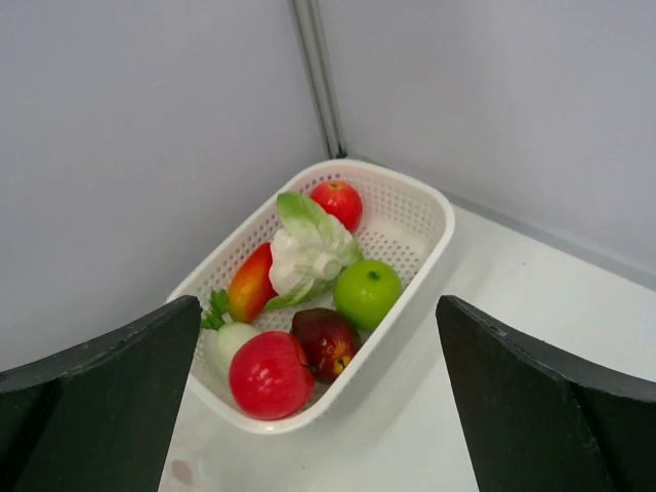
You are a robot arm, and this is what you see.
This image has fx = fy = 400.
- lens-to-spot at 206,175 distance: 579 millimeters.
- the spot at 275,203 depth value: 551 millimeters.
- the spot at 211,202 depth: 606 millimeters.
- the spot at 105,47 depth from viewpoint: 415 millimeters.
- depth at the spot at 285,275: 469 millimeters.
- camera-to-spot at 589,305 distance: 459 millimeters.
